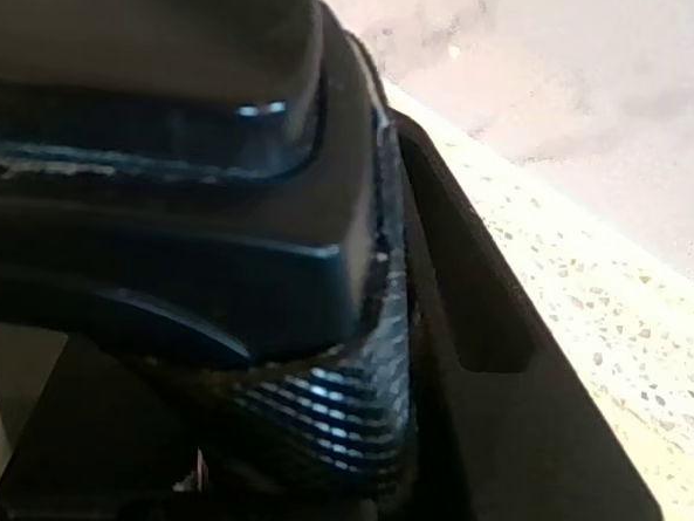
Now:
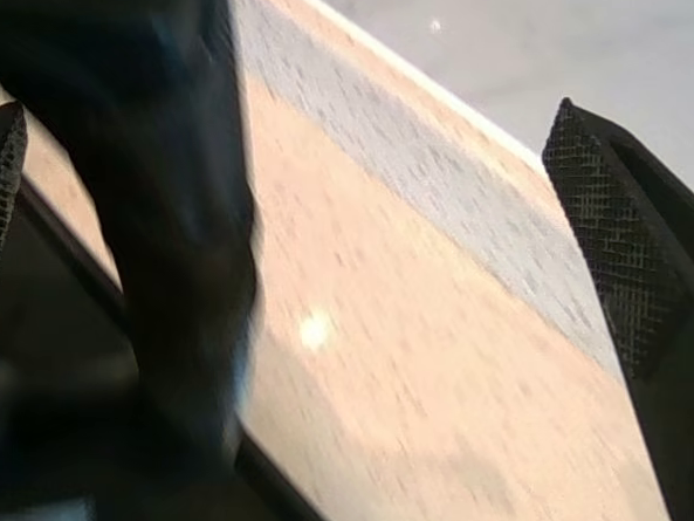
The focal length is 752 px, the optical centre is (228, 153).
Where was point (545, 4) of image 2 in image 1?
[602, 59]
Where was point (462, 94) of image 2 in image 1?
[510, 155]
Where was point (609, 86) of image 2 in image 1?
[680, 148]
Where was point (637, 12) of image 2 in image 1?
out of view
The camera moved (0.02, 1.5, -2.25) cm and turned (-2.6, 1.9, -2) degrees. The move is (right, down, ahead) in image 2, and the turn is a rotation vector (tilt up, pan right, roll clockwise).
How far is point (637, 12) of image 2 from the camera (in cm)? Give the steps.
Match in image 1: out of view, so can't triangulate
Depth by eye: about 22.1 cm
